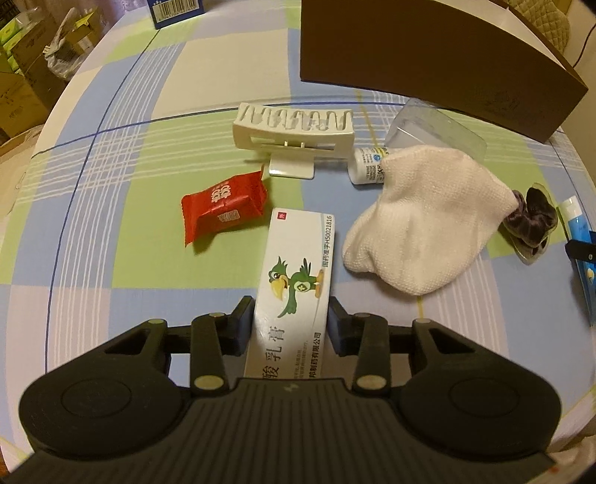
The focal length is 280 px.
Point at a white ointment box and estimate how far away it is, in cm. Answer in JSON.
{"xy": [298, 268], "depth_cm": 14.8}
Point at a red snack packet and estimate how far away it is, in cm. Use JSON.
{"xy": [224, 209], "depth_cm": 16.9}
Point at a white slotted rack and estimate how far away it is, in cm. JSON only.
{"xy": [294, 127], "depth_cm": 17.8}
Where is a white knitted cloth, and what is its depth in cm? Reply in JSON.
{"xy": [421, 220], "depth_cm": 13.8}
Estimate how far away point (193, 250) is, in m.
0.185
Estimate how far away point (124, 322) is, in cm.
16.2
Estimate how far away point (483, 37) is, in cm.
15.6
